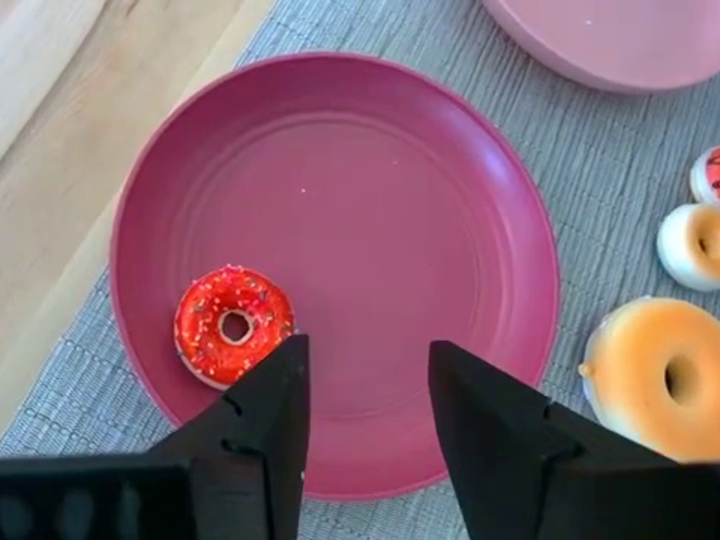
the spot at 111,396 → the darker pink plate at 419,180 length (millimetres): 186
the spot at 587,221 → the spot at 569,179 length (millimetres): 27
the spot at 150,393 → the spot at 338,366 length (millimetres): 85
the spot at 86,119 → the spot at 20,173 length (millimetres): 41
